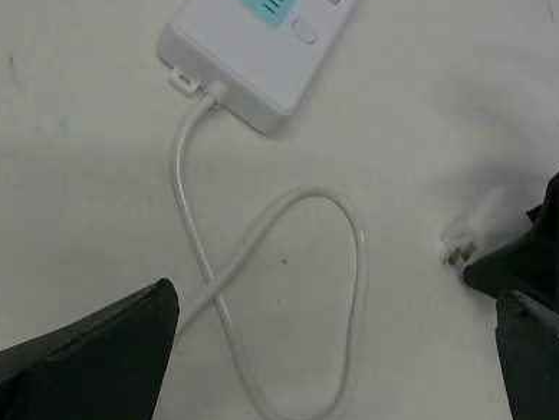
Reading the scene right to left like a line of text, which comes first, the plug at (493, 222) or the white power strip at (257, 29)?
the plug
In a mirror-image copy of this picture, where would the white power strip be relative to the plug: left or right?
right
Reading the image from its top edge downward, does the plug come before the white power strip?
no
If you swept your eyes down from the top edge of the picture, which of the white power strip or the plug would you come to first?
the white power strip
